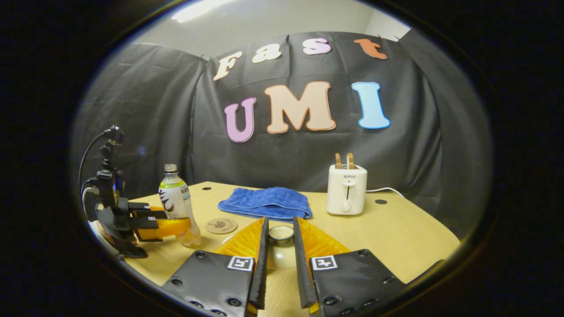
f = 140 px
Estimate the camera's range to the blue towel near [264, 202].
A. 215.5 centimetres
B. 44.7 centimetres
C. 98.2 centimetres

B

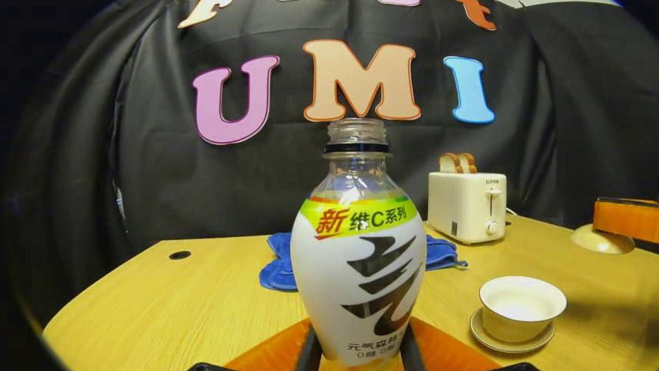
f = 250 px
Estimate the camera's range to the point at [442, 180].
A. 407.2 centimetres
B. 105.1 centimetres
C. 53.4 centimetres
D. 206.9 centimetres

C

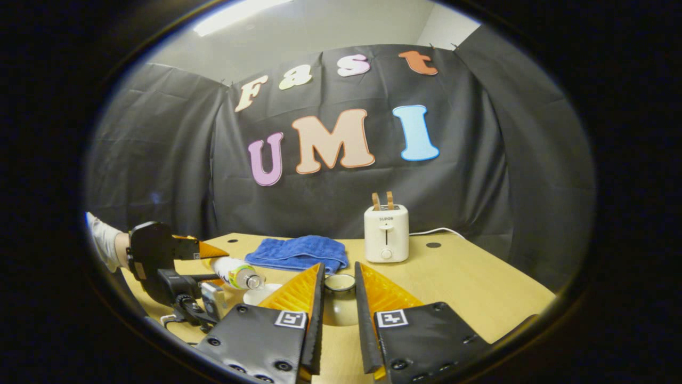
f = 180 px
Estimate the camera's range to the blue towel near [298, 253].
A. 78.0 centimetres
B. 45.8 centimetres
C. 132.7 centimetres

B

